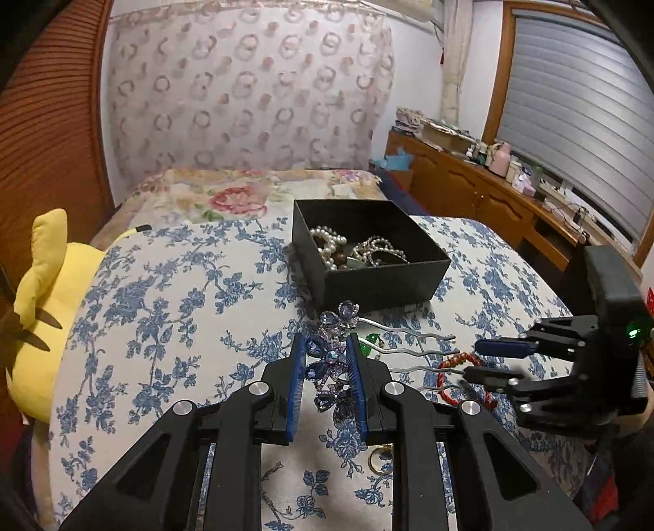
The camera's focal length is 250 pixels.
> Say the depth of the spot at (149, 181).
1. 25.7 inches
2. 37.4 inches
2.
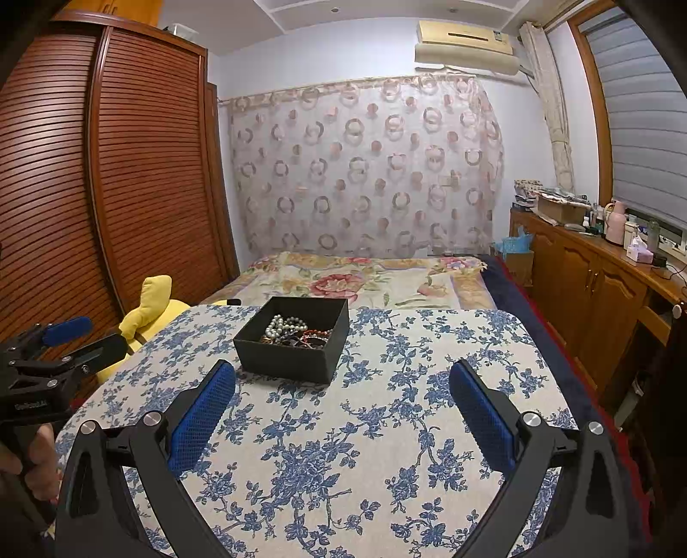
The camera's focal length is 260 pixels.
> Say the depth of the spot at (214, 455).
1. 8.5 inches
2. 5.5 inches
1.
